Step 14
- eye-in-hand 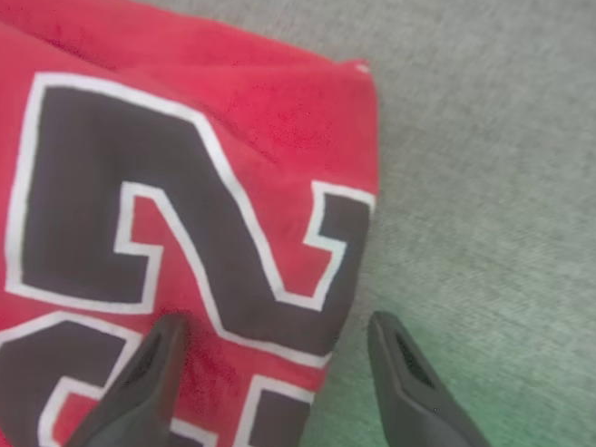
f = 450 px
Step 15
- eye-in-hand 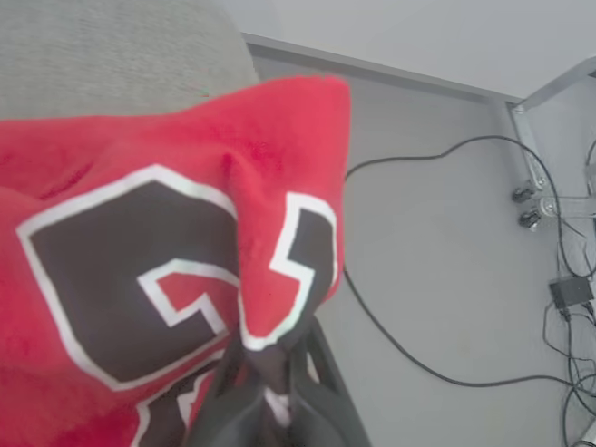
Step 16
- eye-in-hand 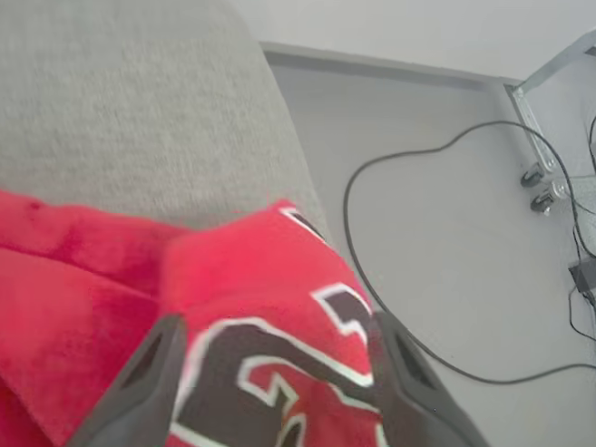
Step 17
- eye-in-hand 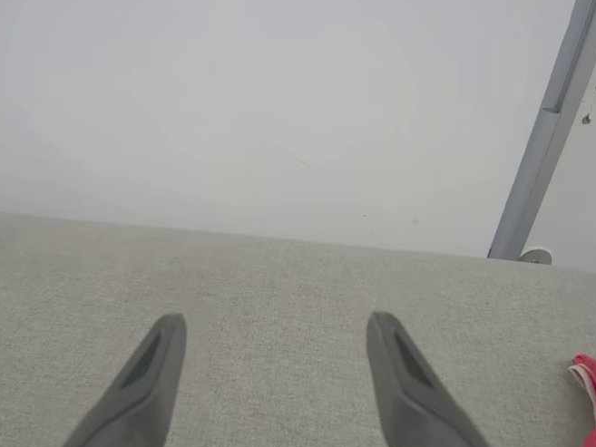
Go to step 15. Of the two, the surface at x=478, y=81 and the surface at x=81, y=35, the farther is the surface at x=478, y=81.
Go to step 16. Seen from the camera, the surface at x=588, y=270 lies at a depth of 1.052 metres.
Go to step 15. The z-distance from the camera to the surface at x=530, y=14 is 0.926 metres.
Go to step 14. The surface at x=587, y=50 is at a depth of 0.125 metres.
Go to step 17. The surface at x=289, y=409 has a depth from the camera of 0.246 metres.
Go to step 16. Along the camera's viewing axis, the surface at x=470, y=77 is 1.133 metres out.
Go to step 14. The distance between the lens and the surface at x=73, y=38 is 0.127 metres.
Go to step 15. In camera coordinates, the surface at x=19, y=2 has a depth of 0.260 metres.
